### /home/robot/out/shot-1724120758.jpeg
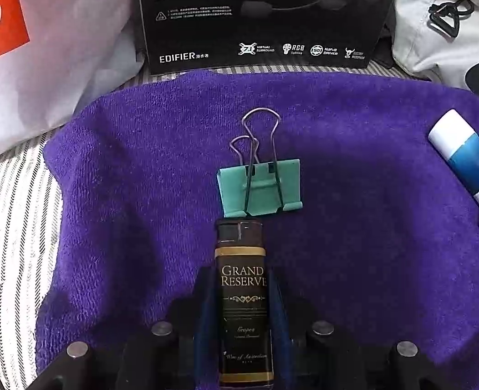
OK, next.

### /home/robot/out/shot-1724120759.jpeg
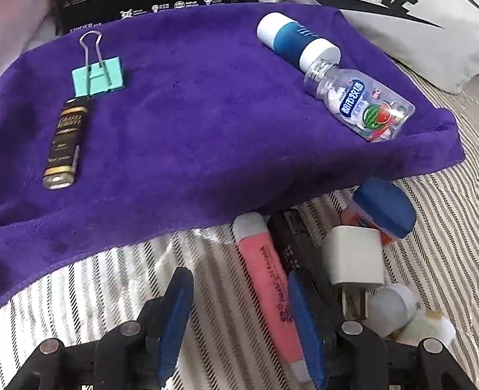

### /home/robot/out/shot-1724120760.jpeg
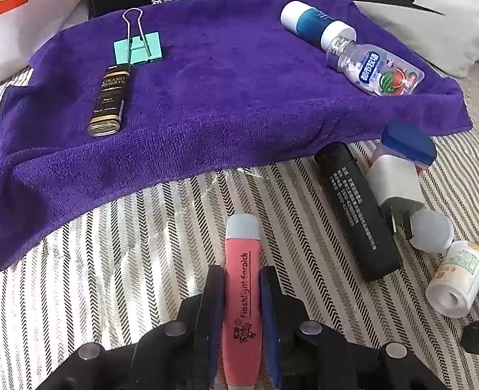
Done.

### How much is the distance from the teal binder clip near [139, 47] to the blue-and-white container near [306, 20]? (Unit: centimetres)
15.6

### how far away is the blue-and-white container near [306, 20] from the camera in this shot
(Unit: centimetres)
22.3

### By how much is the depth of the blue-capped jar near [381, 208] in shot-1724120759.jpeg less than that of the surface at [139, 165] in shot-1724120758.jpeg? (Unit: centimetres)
2.0

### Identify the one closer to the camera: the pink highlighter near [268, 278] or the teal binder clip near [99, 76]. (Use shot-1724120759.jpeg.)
pink highlighter

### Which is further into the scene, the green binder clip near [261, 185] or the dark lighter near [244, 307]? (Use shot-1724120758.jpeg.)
green binder clip

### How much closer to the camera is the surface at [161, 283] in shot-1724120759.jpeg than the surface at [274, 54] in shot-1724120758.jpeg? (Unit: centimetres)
8.4

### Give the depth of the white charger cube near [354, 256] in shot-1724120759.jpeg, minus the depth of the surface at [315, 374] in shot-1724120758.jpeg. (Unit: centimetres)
5.6

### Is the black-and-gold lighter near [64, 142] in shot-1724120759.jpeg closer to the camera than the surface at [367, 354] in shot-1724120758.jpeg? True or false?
False

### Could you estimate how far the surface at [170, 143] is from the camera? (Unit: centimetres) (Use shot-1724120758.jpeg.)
15.2

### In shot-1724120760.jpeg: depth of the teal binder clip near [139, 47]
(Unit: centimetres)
20.9

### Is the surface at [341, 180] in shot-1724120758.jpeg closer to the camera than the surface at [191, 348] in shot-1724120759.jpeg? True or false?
False

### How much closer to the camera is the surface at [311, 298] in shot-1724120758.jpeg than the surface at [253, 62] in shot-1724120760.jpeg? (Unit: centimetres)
9.4

